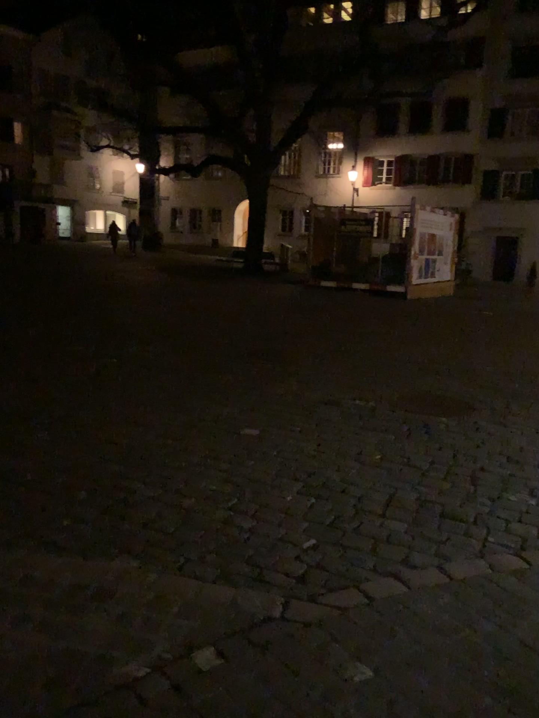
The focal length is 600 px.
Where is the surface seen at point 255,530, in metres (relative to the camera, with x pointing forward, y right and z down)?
(3.01, -0.07, 0.90)

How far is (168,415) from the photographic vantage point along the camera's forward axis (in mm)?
4703

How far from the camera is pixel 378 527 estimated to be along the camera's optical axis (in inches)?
121

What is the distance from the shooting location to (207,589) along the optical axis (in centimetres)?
247

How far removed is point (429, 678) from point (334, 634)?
1.23 feet

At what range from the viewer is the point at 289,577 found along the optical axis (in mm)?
2590

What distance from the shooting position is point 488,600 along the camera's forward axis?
95.4 inches

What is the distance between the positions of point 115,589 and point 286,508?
111cm

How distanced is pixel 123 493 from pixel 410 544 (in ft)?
5.11

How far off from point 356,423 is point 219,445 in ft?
3.95

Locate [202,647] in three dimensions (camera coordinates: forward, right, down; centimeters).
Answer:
(210, -23, 105)

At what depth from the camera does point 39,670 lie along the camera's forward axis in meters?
1.95

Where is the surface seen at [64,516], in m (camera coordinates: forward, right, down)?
(3.02, -1.03, 0.84)

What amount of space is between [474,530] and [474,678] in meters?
1.13

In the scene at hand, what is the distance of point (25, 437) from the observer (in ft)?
13.3

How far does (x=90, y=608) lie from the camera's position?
2285 millimetres

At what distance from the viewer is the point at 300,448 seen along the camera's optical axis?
414 centimetres
